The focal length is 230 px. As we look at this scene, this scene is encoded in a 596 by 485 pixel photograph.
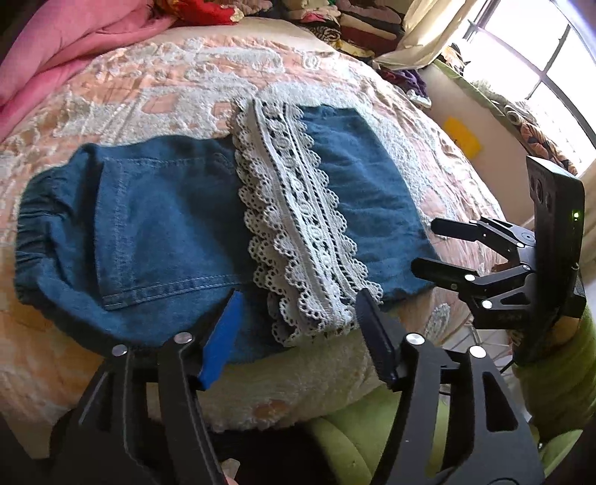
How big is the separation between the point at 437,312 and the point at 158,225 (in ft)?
0.849

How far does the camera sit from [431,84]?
1254 millimetres

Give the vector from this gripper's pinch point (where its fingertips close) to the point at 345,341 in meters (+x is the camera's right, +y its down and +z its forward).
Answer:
(0.035, 0.041, 0.024)

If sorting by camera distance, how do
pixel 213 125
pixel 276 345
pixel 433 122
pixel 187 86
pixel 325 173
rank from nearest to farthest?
pixel 276 345 → pixel 325 173 → pixel 213 125 → pixel 187 86 → pixel 433 122

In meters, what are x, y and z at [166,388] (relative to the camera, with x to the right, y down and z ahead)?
(-0.039, 0.044, 0.049)

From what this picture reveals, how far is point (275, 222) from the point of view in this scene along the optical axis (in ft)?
0.459

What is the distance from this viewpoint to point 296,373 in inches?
5.45

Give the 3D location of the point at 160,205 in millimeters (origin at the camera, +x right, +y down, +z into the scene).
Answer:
(-85, -21, 124)

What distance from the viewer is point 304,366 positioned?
0.463 feet

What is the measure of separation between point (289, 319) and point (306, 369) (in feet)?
0.180

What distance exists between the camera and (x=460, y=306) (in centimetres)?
22.5

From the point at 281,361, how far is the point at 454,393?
10.9 cm

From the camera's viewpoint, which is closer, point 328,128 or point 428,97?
point 328,128

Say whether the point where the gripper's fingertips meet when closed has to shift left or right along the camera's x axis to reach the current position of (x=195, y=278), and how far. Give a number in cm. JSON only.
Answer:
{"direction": "left", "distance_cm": 5.5}

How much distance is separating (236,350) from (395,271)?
0.439 feet

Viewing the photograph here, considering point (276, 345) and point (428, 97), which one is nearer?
point (276, 345)

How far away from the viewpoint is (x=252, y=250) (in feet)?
0.457

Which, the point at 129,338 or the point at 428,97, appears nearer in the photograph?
the point at 129,338

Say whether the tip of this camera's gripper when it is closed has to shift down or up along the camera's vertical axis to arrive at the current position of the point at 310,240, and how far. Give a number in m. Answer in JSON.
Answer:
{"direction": "up", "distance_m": 0.033}

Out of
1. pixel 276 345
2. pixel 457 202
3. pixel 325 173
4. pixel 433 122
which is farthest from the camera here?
pixel 433 122

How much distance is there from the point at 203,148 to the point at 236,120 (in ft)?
0.129

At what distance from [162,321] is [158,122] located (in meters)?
0.207

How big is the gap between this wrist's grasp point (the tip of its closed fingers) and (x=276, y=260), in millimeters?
25

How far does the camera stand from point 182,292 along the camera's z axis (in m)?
0.105

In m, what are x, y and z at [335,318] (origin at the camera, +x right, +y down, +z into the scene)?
(0.021, 0.044, 0.120)

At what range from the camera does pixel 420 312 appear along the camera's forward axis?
0.190m

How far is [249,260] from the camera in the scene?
138 mm
